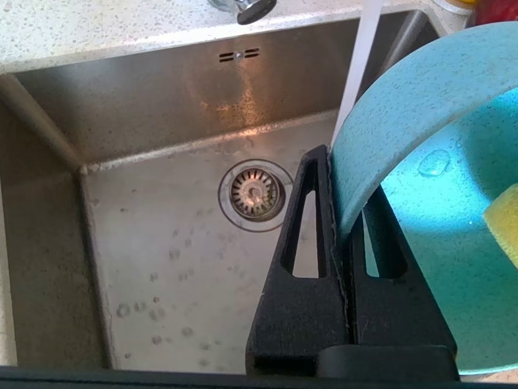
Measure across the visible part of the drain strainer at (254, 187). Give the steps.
Real span ≈ 11.0 cm
Opposite edges: (243, 228), (263, 159)
Apparent span = √((263 − 243)² + (228 − 159)²) = 72 px
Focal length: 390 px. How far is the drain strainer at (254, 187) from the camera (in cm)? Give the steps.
Depth = focal length × real span / apparent span = 390 × 11.0 / 72 = 59.6 cm
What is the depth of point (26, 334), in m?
0.299
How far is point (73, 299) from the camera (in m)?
0.406
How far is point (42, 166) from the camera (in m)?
0.418
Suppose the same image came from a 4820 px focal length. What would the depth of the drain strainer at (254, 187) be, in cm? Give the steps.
Depth = focal length × real span / apparent span = 4820 × 11.0 / 72 = 736.4 cm
